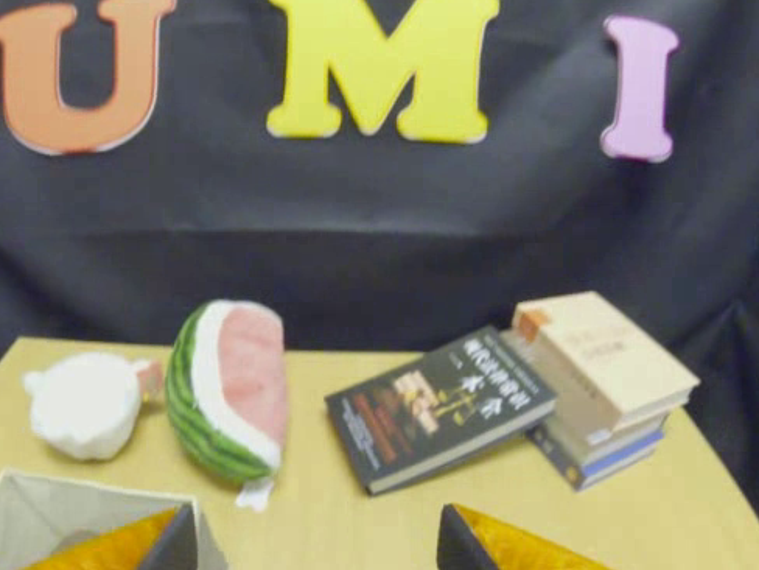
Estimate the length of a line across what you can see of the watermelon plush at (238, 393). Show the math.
Actual size ≈ 14.3 cm
Opposite edges: (165, 393), (286, 393)
Apparent size = 286 - 165 = 121 px
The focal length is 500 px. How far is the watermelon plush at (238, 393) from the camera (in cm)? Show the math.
Depth = focal length · actual size / apparent size = 500 · 14.3 / 121 = 59.1 cm
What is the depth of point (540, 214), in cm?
81.0
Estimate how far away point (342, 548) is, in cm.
47.9
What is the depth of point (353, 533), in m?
0.500
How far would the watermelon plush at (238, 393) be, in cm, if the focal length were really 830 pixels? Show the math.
Depth = focal length · actual size / apparent size = 830 · 14.3 / 121 = 98.1 cm
